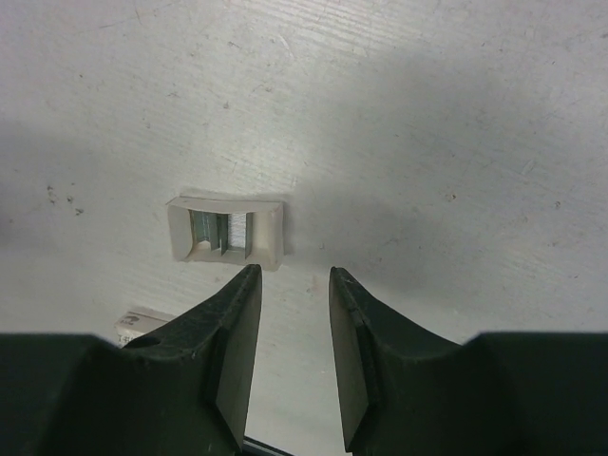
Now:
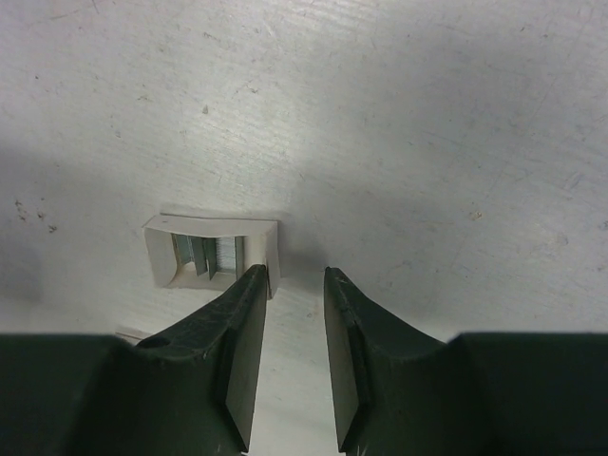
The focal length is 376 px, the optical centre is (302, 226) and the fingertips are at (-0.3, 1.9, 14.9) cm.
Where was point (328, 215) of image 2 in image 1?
[327, 197]
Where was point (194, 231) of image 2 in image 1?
[210, 208]
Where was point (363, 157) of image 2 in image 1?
[357, 146]
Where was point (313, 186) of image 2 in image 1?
[315, 172]
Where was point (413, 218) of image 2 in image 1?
[399, 200]
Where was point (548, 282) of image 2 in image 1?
[513, 256]
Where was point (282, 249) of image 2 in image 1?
[286, 226]
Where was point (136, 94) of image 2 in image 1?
[167, 91]
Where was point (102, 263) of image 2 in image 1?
[122, 244]
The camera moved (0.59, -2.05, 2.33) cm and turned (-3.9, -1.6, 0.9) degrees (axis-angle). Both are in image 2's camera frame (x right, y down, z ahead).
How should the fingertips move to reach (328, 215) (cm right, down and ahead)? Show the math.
Match in image 1: (327, 197)
Lens distortion: small
Corrected for the turn = (327, 197) rotated by (3.9, 1.6, -0.9) degrees = (337, 171)
Disparity in y = 171 - 215 = -44 px
Pixels from centre = 171 - 226 = -55 px
Depth = (focal length * move down - pixels from centre * move ahead) / disparity = (376 * (-2.05) - (-55) * 2.33) / (-44) = (-770.8 - (-128.15)) / (-44) = -642.65 / (-44) = 14.6 cm
Right of the camera = (x - centre x) * depth / focal length = (328 - 302) * 14.6 / 376 = 1.0 cm
Down from the camera = (y - centre y) * depth / focal length = (215 - 226) * 14.6 / 376 = -0.4 cm
From the fingertips = (right, down, depth) - fingertips = (1.0, -0.4, 14.6) - (-0.3, 1.9, 14.9) = (1.3, -2.3, -0.3) cm
Would closing now pinch that exact spot? no
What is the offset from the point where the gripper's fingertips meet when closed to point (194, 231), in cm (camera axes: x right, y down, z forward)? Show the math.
Match in image 1: (210, 208)
Lens distortion: small
Corrected for the turn = (210, 208) rotated by (3.9, 1.6, -0.9) degrees = (220, 184)
Disparity in y = 184 - 231 = -47 px
Pixels from centre = 184 - 226 = -42 px
Depth = (focal length * move down - pixels from centre * move ahead) / disparity = (376 * (-2.05) - (-42) * 2.33) / (-47) = (-770.8 - (-97.86)) / (-47) = -672.94 / (-47) = 14.3 cm
Right of the camera = (x - centre x) * depth / focal length = (194 - 302) * 14.3 / 376 = -4.1 cm
Down from the camera = (y - centre y) * depth / focal length = (231 - 226) * 14.3 / 376 = 0.2 cm
From the fingertips = (right, down, depth) - fingertips = (-4.1, 0.2, 14.3) - (-0.3, 1.9, 14.9) = (-3.8, -1.7, -0.6) cm
Would closing now pinch that exact spot? maybe
